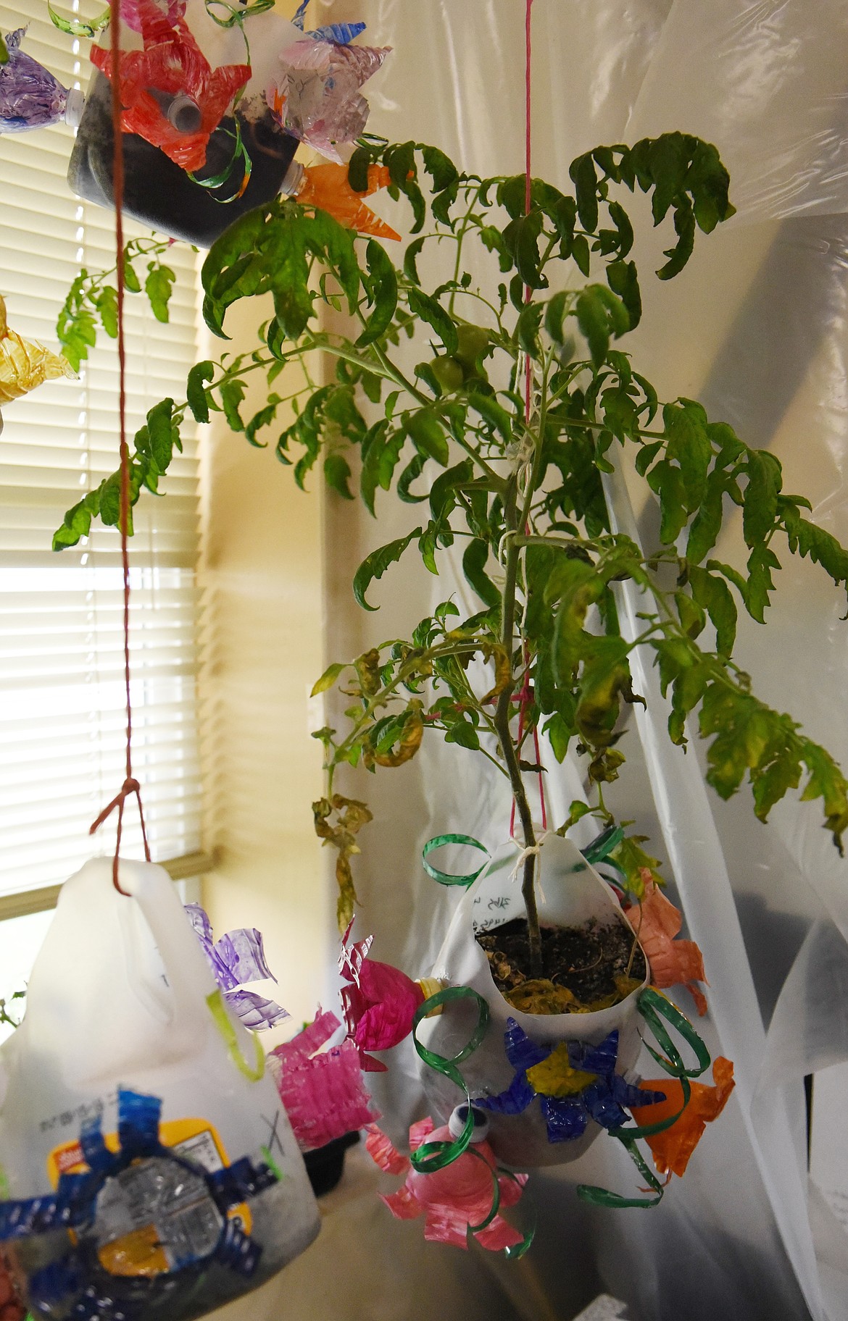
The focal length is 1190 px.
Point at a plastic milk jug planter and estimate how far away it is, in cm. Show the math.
Position in the image: (472, 970)
Endpoints: (504, 1163), (546, 835)
Size in the image = sqrt((546 - 504)^2 + (1163 - 835)^2) = 331 px
Physical size: about 24.4 cm
Depth = focal length * physical size / size in the image = 1190 * 24.4 / 331 = 87.7 cm
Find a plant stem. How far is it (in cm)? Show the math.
Position in the image: (506, 736)
Endpoints: (511, 479), (530, 974)
Size in the image = sqrt((530 - 511)^2 + (974 - 479)^2) = 495 px
Physical size: about 35.7 cm
Depth = focal length * physical size / size in the image = 1190 * 35.7 / 495 = 85.8 cm
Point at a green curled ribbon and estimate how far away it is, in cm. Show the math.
Position in the image: (678, 1072)
Endpoints: (622, 1206), (675, 1005)
Size in the image = sqrt((675 - 622)^2 + (1206 - 1005)^2) = 208 px
Physical size: about 15.0 cm
Depth = focal length * physical size / size in the image = 1190 * 15.0 / 208 = 85.8 cm
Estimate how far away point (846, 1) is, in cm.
97.1
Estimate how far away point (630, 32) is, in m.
1.089
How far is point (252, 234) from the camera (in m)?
0.737
